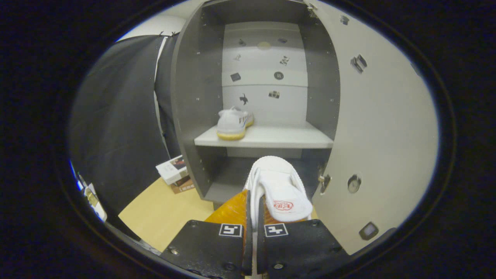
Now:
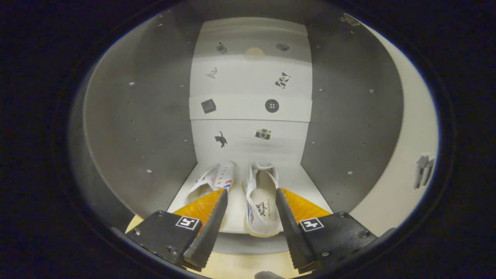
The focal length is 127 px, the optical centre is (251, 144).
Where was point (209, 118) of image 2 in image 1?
[236, 84]
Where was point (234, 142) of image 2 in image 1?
[253, 100]
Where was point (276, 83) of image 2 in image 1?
[280, 62]
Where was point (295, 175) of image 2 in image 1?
[300, 124]
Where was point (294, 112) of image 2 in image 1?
[295, 79]
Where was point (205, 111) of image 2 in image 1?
[233, 80]
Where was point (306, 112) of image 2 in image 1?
[304, 79]
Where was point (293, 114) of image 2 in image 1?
[294, 81]
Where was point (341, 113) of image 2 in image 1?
[320, 71]
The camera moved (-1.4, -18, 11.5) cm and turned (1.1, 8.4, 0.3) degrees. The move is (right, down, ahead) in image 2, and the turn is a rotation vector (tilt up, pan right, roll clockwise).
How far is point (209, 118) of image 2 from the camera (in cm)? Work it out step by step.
Same point in image 1: (236, 84)
Lens distortion: too large to triangulate
Depth by eye ~ 32.7 cm
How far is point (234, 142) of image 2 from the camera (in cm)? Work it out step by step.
Same point in image 1: (253, 100)
Lens distortion: too large to triangulate
Depth by eye ~ 36.0 cm
